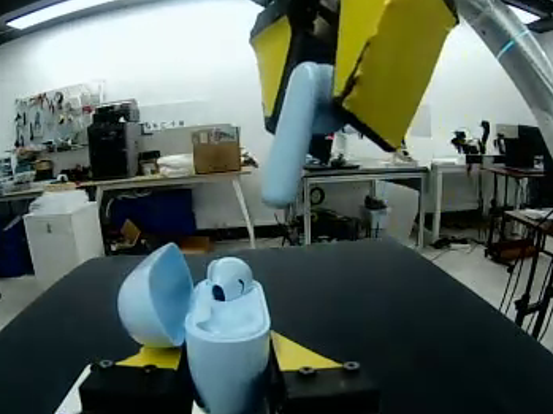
1. Judging by the image, how wide do you think the white earbud at (230, 276) is, in cm? Digits only.
1.4
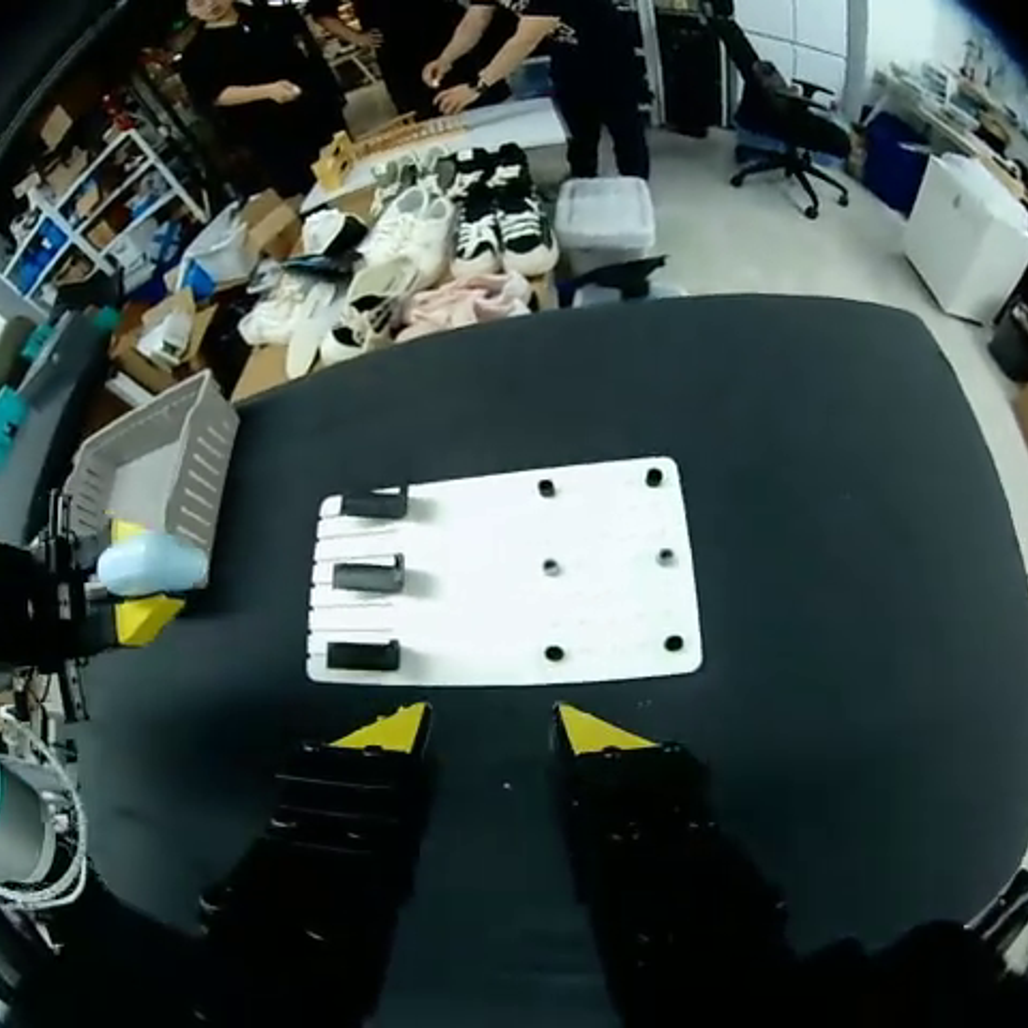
2. Judging by the image, how wide do you think the white board at (480, 615) is, in cm? Digits only.
15.7
